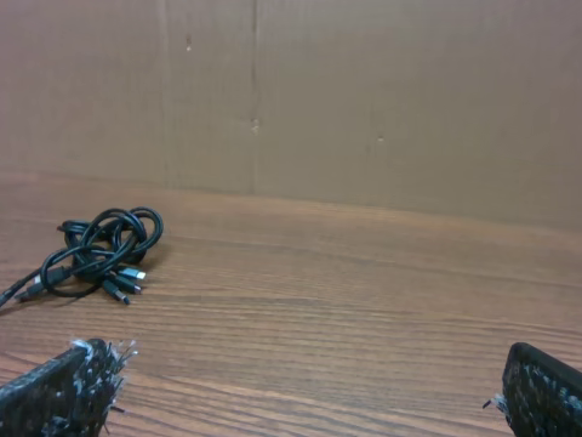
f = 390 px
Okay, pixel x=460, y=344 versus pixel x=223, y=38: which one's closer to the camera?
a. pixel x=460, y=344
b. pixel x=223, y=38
a
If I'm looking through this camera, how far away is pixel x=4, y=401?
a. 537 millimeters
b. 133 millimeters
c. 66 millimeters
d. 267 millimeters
c
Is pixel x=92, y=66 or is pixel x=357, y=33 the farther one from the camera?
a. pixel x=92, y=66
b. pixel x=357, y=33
a
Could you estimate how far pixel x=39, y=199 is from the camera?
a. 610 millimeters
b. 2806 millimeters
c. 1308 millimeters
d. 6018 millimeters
a
